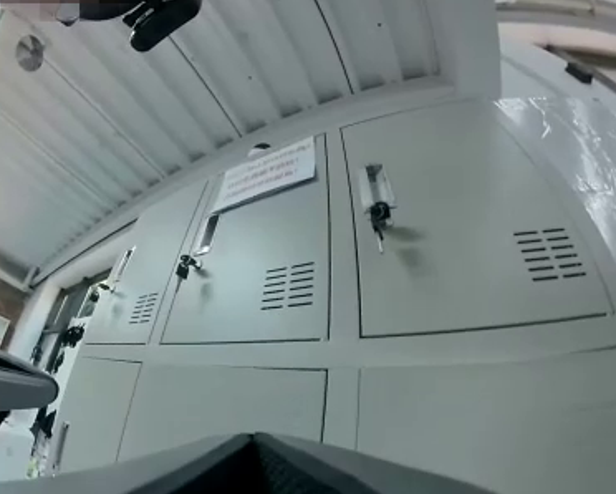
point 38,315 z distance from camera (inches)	85.9
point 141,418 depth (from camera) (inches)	9.3
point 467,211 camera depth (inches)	11.4
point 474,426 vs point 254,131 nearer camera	point 474,426
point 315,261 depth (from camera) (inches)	12.4
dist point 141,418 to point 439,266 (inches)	16.4
